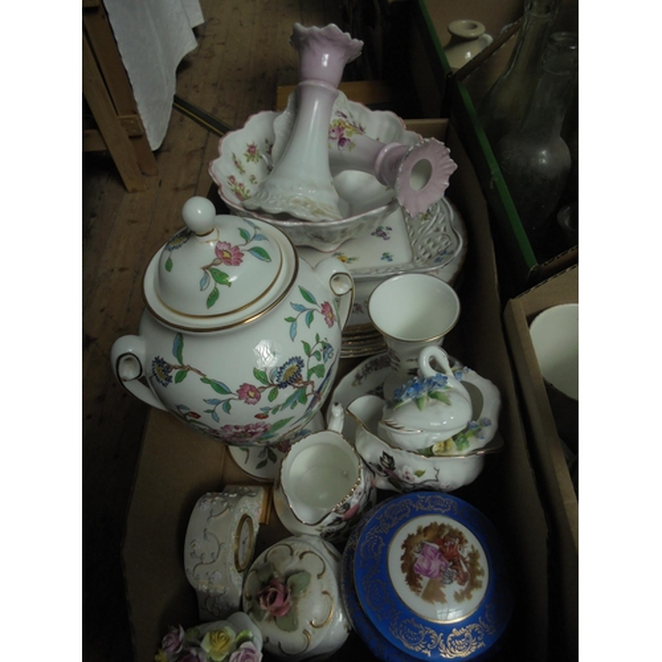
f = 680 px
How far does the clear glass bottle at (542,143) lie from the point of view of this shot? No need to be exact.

63 cm

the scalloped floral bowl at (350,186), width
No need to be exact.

21 cm

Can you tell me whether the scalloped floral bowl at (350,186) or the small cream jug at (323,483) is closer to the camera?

the small cream jug

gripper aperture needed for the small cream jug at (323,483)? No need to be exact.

8 cm

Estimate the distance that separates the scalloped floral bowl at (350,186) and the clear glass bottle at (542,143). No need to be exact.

20 cm

